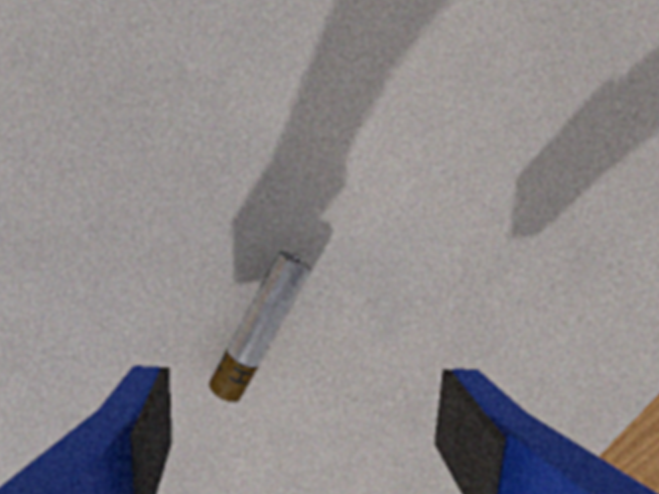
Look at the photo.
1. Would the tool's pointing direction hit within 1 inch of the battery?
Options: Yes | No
Yes
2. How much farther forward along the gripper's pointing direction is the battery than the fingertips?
0.9 inches
